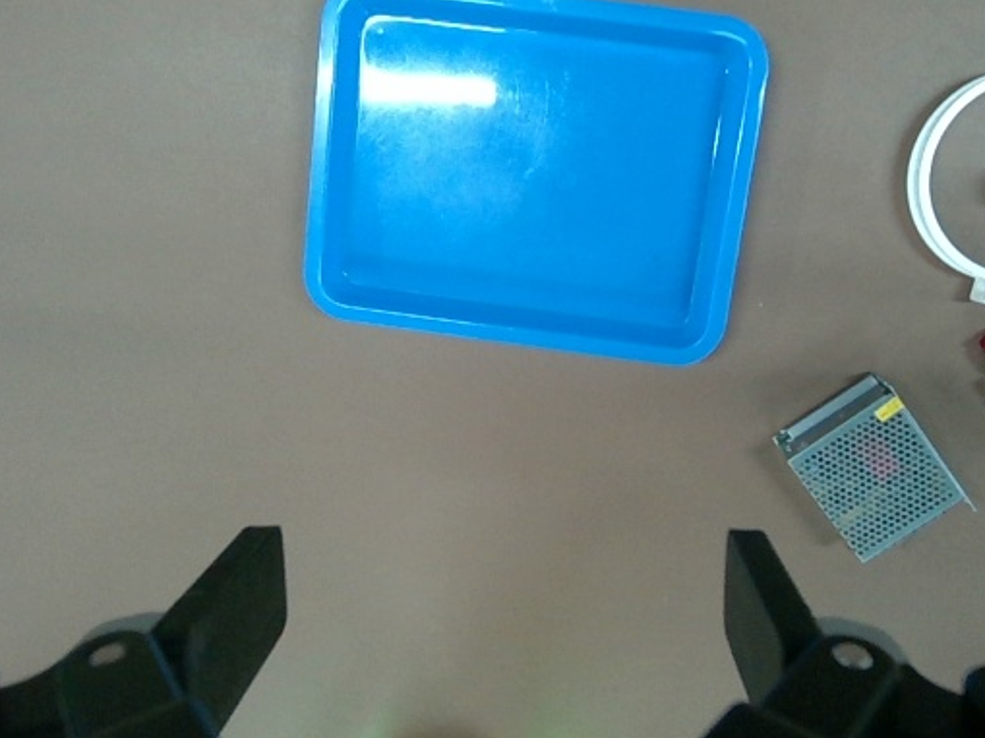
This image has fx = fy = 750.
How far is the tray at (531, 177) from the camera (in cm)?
57.0
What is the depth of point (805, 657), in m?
0.107
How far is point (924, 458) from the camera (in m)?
0.582
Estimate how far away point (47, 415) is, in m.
0.649
